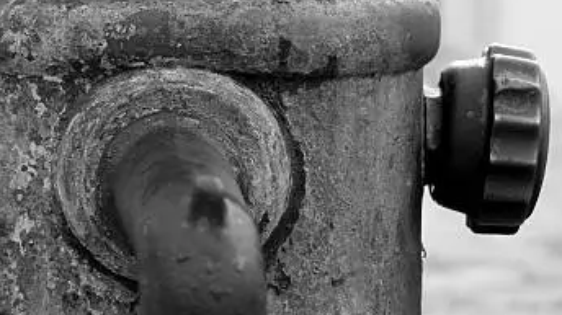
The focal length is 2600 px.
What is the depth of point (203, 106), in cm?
116.5
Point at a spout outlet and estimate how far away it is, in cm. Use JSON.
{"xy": [191, 279], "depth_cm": 105.7}
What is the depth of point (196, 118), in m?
1.165
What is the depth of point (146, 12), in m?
1.162
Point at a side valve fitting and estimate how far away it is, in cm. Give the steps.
Pixel: (489, 139)
Edges: (482, 232), (494, 46)
Span in pixels = sqrt((494 - 482)^2 + (232 - 46)^2) = 186 px
True span: about 9.1 cm
Depth = focal length * true span / span in pixels = 2600 * 9.1 / 186 = 127.2 cm
